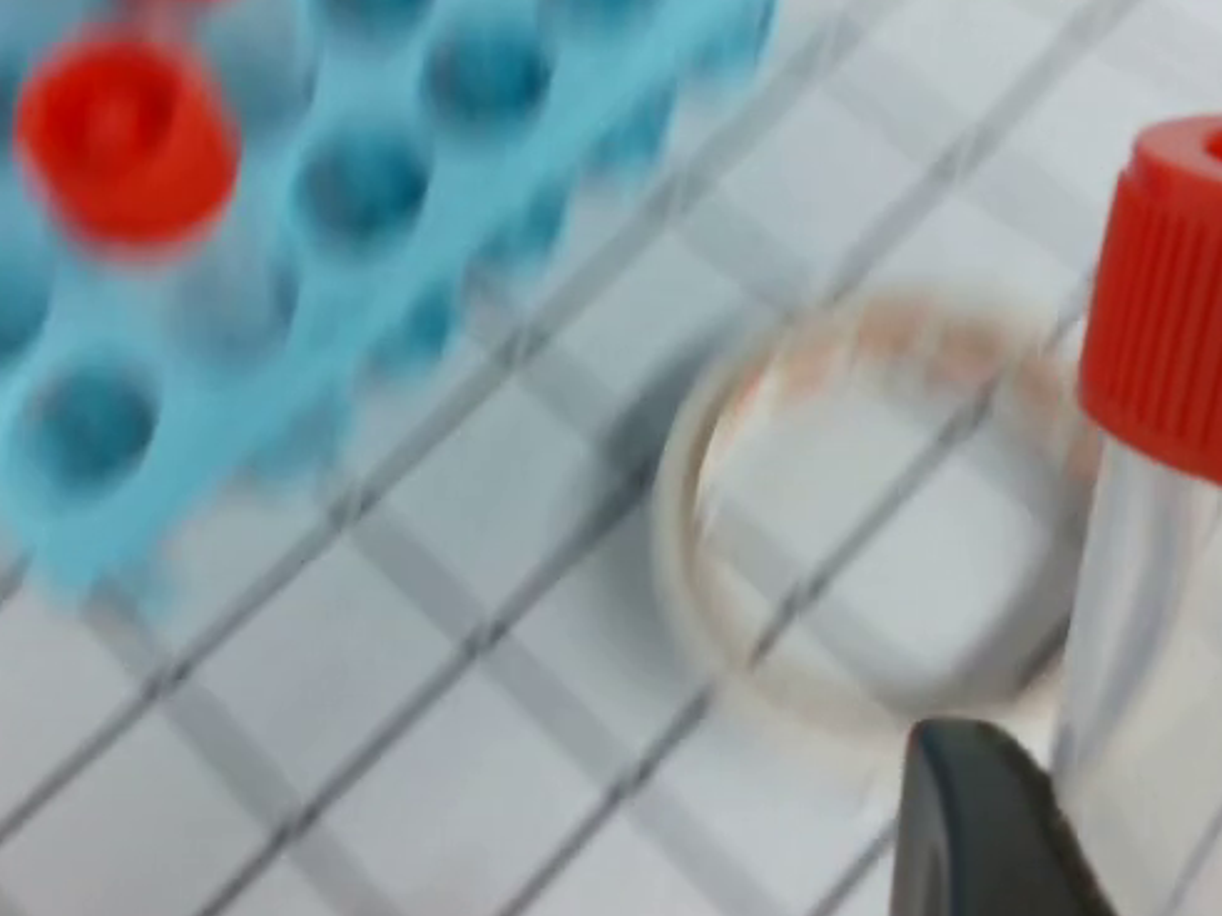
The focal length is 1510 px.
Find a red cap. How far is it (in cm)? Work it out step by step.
Pixel: (123, 130)
Edges: (72, 47), (190, 240)
Size in pixels = √((190 − 72)² + (240 − 47)²) = 226 px
Physical size ≈ 3.4 cm
Distance from the camera = focal length × physical size / size in pixels = 1510 × 3.4 / 226 = 22.7 cm
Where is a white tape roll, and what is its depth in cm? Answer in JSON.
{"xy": [946, 347], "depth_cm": 31.7}
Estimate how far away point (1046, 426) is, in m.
0.31
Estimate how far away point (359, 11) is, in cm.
31.3
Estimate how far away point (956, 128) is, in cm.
35.3
